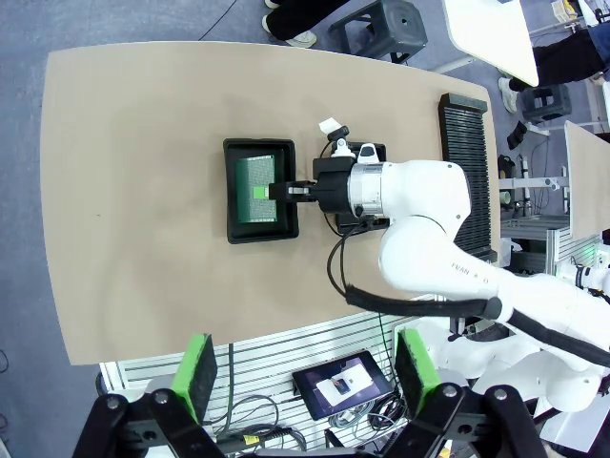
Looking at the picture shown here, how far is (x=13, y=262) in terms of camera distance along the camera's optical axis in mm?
1073

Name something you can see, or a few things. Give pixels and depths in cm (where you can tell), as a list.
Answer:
- long black slotted rack [467,162]
- green BCB [254,176]: 64.7 cm

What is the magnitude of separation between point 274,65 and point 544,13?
4493 millimetres

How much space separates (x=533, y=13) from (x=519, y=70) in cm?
310.4

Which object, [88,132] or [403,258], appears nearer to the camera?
[403,258]

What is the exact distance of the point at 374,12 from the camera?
54.01 inches

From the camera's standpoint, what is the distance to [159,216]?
1.892 ft

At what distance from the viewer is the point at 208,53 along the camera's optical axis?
23.12 inches

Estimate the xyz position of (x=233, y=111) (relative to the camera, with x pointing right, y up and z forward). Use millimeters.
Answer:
(-137, 233, 619)

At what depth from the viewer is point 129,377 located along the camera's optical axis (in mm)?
688

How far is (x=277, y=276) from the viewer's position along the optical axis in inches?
26.84

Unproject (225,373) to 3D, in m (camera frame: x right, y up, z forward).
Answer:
(-0.197, -0.344, 0.780)

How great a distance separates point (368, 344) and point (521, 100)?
9.486 feet

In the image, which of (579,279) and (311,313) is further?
(579,279)

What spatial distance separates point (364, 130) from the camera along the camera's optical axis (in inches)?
29.33

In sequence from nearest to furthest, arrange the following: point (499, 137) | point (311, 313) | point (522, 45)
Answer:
point (311, 313)
point (522, 45)
point (499, 137)

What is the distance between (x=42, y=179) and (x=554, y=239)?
2.009 metres

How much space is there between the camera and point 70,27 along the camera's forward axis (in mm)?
1079
